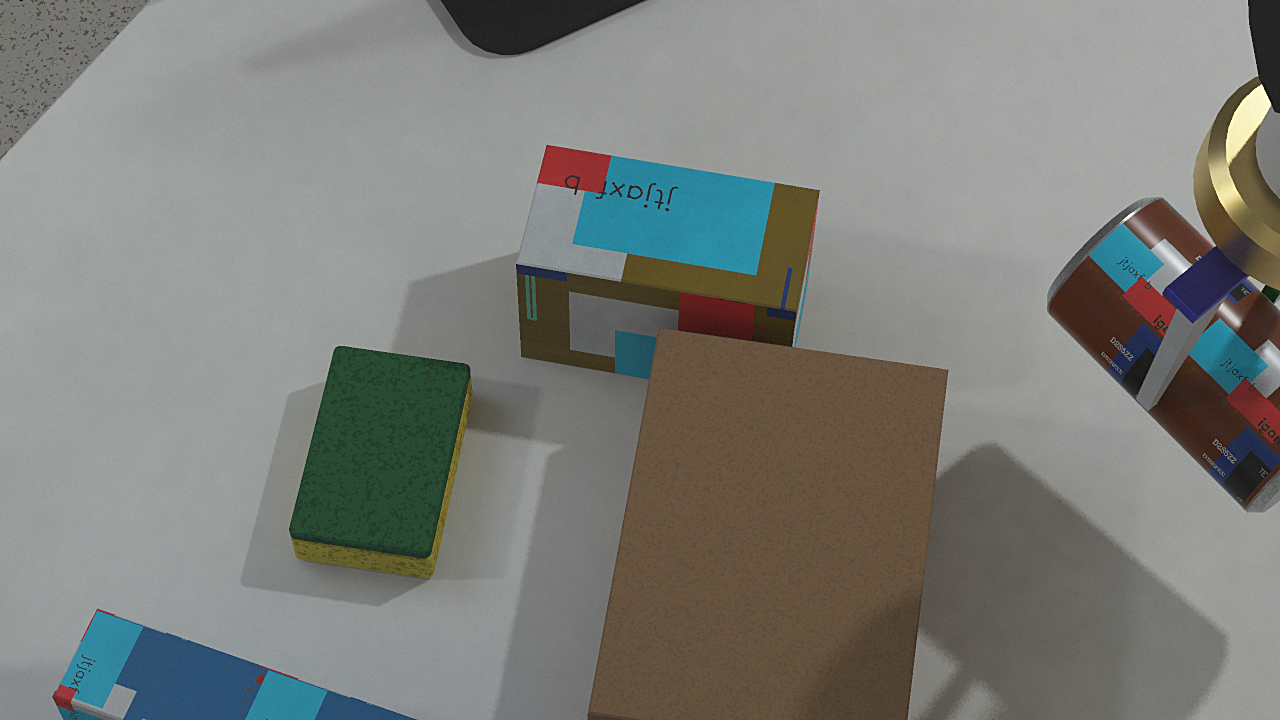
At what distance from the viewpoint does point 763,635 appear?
3.387 ft

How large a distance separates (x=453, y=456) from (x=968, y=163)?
0.29m

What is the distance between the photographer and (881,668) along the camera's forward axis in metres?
1.03

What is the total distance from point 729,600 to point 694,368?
0.11 metres

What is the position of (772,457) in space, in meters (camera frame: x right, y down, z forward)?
(0.055, 0.040, 1.073)

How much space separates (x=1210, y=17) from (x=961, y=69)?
0.424ft

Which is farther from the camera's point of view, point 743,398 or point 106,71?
point 106,71

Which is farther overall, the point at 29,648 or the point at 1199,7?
the point at 1199,7

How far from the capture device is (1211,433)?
3.322 feet

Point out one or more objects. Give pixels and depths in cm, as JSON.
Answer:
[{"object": "sponge", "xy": [382, 462], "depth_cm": 111.6}]

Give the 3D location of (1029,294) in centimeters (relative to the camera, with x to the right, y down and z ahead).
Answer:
(18.0, -3.0, 119.4)

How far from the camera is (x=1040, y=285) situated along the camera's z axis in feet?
3.92

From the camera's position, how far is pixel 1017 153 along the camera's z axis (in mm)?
1233

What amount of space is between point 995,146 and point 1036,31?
0.240 feet

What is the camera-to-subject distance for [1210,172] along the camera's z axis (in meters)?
0.89

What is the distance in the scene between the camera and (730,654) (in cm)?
102.8

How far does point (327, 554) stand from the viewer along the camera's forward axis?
1.11m

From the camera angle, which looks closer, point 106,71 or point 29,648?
point 29,648
